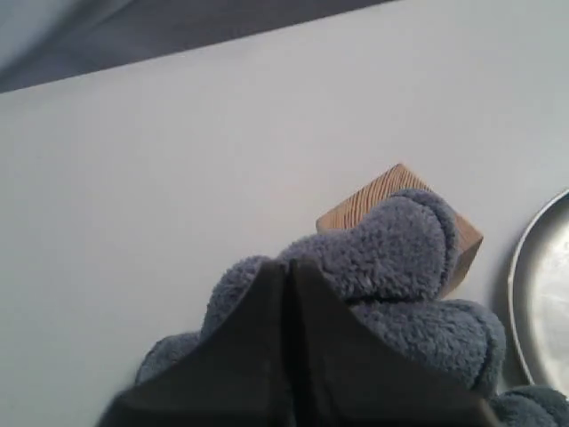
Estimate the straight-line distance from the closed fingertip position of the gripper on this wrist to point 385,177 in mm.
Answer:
217

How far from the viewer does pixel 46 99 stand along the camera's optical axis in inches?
23.30

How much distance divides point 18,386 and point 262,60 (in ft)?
1.40

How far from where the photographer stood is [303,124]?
1.575 ft

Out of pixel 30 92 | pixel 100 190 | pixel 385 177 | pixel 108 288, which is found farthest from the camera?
pixel 30 92

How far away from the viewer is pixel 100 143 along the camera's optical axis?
527 mm

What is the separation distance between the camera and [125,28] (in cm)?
98.3

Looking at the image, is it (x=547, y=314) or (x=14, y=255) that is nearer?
(x=547, y=314)

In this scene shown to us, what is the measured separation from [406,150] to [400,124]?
3.5 cm

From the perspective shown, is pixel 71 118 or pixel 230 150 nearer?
pixel 230 150

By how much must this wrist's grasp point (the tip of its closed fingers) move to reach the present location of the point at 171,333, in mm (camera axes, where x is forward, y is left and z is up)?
(263, 99, -89)

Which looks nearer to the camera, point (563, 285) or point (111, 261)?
point (563, 285)

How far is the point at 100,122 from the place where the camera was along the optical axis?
547 millimetres

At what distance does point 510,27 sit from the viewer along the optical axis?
19.49 inches

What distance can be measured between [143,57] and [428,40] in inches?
29.46

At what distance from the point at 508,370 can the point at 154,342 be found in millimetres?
280

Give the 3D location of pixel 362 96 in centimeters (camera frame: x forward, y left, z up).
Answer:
(48.4, -8.8, 10.7)

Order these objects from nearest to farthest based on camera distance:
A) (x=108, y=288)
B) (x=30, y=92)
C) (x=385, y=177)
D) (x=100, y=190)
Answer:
(x=385, y=177) < (x=108, y=288) < (x=100, y=190) < (x=30, y=92)

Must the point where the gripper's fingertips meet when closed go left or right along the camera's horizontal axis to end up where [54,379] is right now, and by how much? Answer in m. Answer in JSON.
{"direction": "left", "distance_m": 0.199}

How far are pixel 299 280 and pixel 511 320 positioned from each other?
0.28 m

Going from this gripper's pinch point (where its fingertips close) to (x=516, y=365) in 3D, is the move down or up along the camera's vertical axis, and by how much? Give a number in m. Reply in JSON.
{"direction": "down", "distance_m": 0.091}

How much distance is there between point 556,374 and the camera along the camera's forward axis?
0.31 m

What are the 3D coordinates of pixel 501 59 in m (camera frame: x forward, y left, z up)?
(0.472, -0.234, 0.144)

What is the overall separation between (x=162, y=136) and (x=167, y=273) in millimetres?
176

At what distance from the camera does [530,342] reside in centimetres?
31.8

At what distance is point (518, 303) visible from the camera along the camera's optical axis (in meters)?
0.33

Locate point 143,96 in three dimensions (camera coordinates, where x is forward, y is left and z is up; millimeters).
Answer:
(557, 176, 123)
